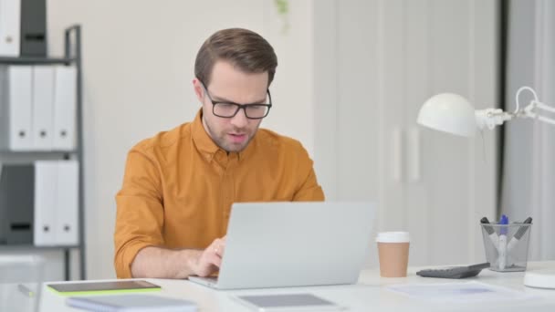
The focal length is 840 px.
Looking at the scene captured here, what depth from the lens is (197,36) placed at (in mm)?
3842

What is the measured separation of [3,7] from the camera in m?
3.37

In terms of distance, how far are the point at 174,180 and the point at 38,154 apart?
1.53m

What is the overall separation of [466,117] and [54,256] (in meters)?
2.24

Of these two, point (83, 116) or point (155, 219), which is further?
point (83, 116)

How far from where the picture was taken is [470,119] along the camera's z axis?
83.1 inches

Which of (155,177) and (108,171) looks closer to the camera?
(155,177)

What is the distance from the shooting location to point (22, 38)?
3471mm

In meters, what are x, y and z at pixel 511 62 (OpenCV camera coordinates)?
(1.07, -0.43, 3.86)

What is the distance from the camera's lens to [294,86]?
3609 millimetres

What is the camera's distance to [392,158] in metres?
3.67

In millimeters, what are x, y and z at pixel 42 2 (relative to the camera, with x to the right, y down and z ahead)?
(-958, -627, 3436)

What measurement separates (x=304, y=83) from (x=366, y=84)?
28cm

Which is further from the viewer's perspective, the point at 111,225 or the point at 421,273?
the point at 111,225

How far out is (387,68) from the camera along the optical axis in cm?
366

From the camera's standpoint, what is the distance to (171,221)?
2365 mm

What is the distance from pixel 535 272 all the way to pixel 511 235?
348 mm

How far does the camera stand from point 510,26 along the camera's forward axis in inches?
152

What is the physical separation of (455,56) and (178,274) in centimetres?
224

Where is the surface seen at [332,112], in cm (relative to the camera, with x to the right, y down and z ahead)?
(23, -18, 356)

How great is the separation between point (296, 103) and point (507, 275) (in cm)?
168
